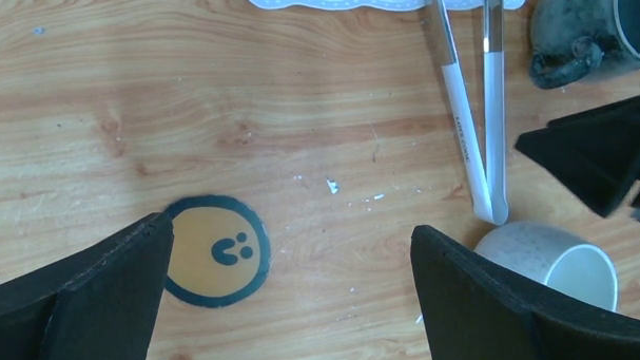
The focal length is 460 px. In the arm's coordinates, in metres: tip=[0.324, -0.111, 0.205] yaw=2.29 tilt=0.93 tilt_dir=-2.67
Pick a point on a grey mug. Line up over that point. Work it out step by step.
Grey mug: pixel (608, 21)
Where the gripper would land: (213, 202)
Error right in the picture ≈ 0.278 m
Error up in the picture ≈ 0.138 m
Picture right, in the arm's axes = (cos(yaw), sin(yaw)) = (cos(2.29), sin(2.29)) = (-0.659, 0.752)
Picture up, in the arm's axes = (-sin(yaw), cos(yaw)) = (-0.752, -0.659)
Move = error right · picture right + error up · picture up = 0.278 · (-0.659, 0.752) + 0.138 · (-0.752, -0.659) = (-0.287, 0.118) m
Target = tip + move = (0.324, -0.111) + (-0.287, 0.118) = (0.037, 0.007) m
Distance to move = √((-0.287)² + 0.118²) = 0.310 m
Already lined up (within 0.02 m)? 0.310 ≥ 0.02, so no
